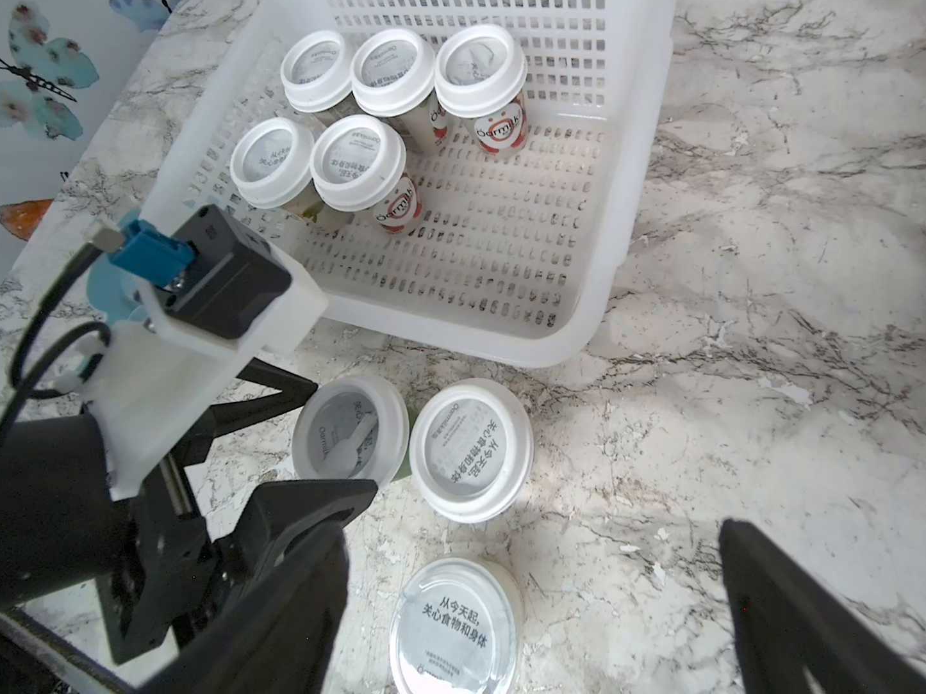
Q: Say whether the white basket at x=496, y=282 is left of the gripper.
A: Yes
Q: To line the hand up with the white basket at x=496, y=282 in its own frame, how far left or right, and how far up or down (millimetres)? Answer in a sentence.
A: The alignment correction needed for the white basket at x=496, y=282 in the tool frame is 24 mm left and 52 mm down.
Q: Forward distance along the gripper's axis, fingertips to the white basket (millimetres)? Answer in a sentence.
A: The along-axis distance from the fingertips to the white basket works out to 259 mm.
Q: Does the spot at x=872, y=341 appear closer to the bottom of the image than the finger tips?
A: No.
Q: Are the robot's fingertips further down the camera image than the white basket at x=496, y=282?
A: Yes.
